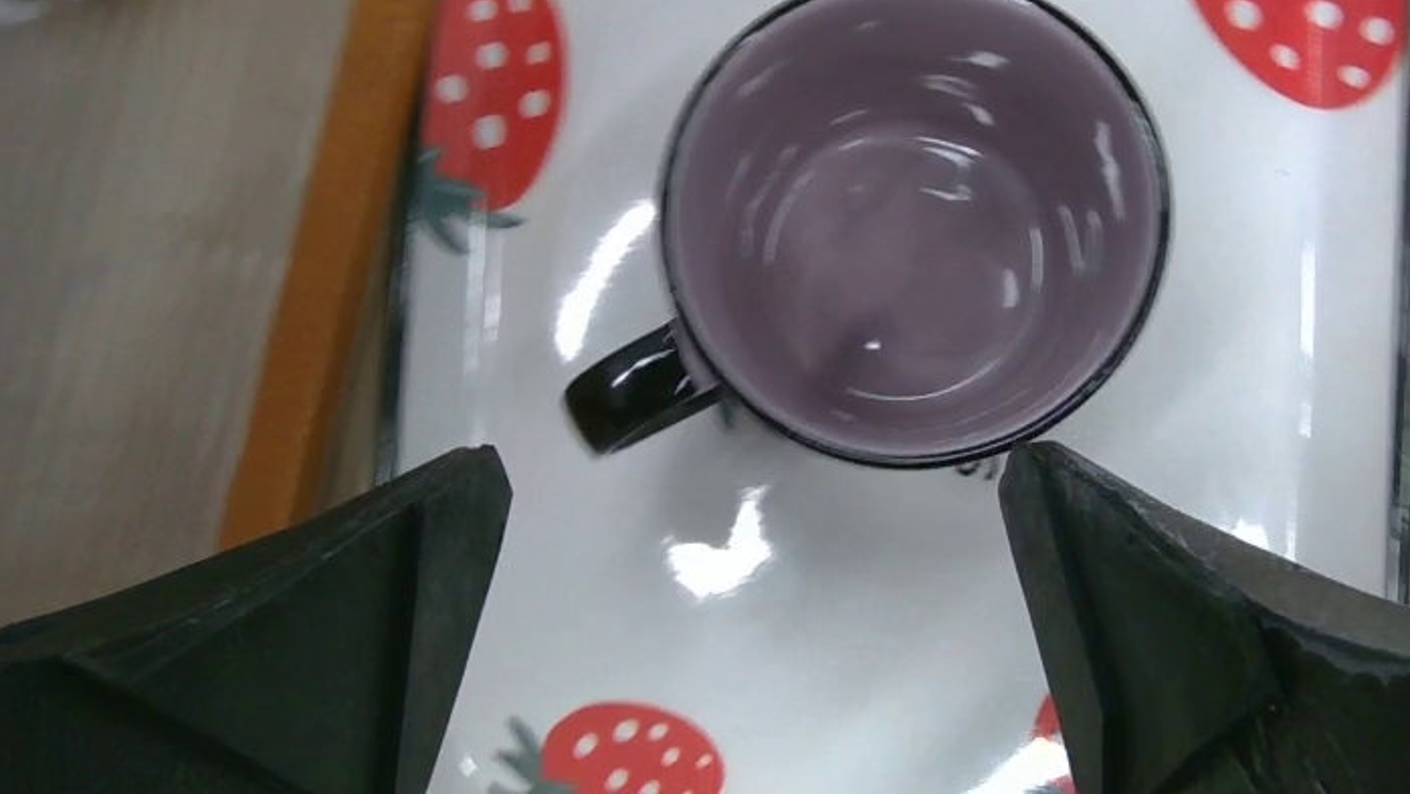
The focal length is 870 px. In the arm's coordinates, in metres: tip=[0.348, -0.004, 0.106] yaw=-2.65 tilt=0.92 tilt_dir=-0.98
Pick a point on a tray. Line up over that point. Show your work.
Tray: at (1330, 332)
Where the gripper would land: (816, 438)
Offset right in the image ≈ 0.133 m
Offset up in the image ≈ 0.028 m
Image right, in the arm's axes = (cos(yaw), sin(yaw)) = (cos(-2.65), sin(-2.65)) = (-0.882, -0.472)
Image up, in the arm's axes = (-sin(yaw), cos(yaw)) = (0.472, -0.882)
Move = offset right * image right + offset up * image up = 0.133 * (-0.882, -0.472) + 0.028 * (0.472, -0.882) = (-0.104, -0.087) m
New position = tip + move = (0.348, -0.004) + (-0.104, -0.087) = (0.244, -0.091) m
Distance to move = sqrt((-0.104)^2 + (-0.087)^2) = 0.136 m
Lined up already (within 0.02 m)? 0.136 >= 0.02, so no
